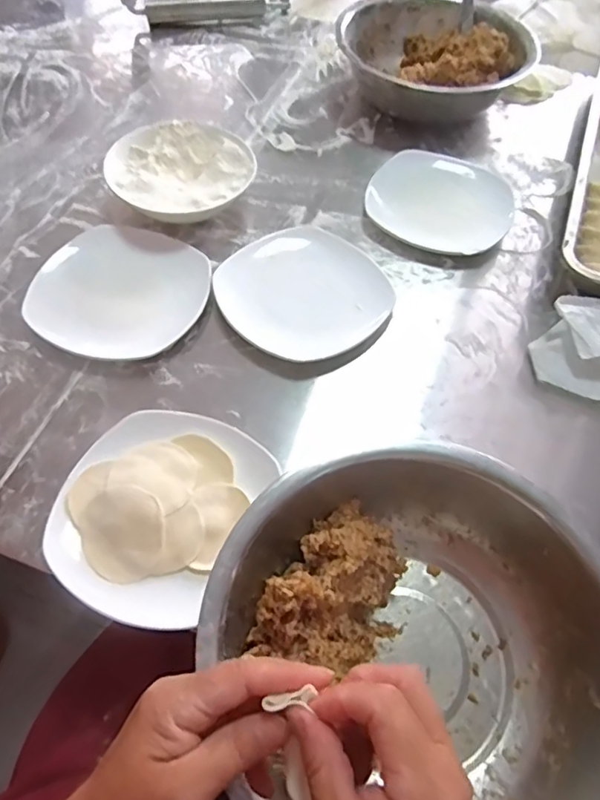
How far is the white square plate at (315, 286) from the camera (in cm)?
60.7
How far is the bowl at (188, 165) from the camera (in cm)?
67.0
